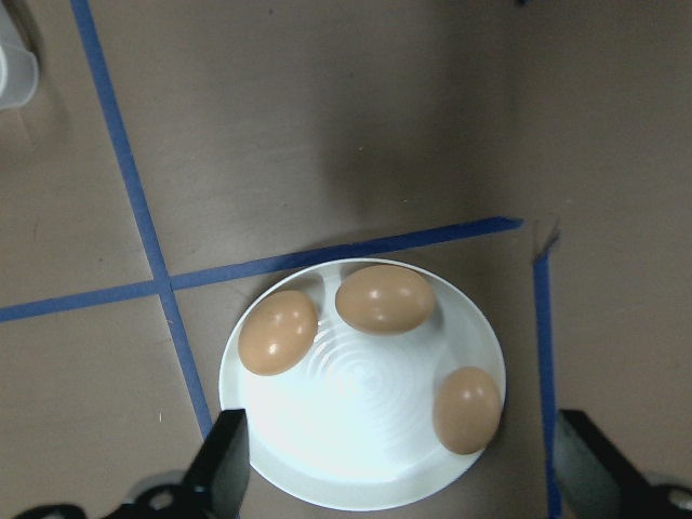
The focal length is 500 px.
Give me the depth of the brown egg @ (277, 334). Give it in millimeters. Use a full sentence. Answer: The z-distance from the camera to the brown egg @ (277, 334) is 289 millimeters.
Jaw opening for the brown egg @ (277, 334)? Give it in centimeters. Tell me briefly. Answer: The width of the brown egg @ (277, 334) is 5.5 centimeters.
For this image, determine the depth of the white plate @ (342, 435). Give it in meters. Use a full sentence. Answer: The camera is separated from the white plate @ (342, 435) by 0.346 meters.
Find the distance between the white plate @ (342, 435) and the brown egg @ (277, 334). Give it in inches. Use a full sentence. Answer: A straight line from the white plate @ (342, 435) to the brown egg @ (277, 334) would be 4.0 inches long.
